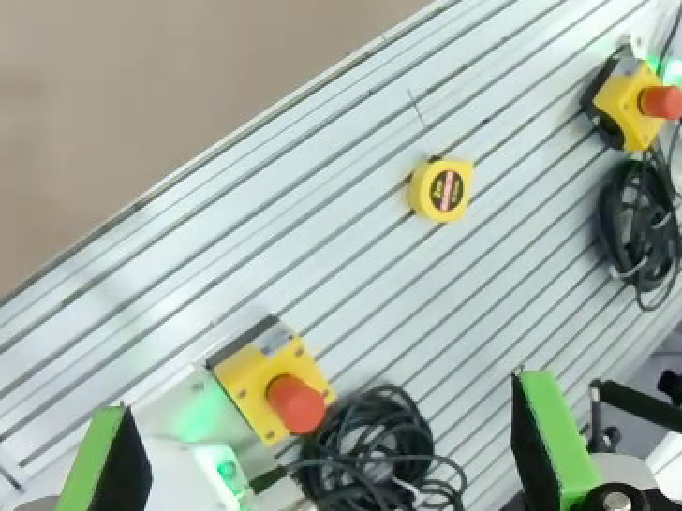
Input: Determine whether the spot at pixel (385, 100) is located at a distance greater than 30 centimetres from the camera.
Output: yes
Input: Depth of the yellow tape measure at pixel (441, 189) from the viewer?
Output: about 62.1 centimetres
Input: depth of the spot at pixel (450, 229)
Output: about 66.5 centimetres
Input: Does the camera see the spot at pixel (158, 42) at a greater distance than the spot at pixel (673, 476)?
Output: no
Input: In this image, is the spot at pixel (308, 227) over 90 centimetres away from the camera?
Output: no
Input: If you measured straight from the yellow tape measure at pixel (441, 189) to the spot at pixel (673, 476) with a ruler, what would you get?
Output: about 54.6 centimetres
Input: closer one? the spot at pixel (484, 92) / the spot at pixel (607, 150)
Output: the spot at pixel (484, 92)
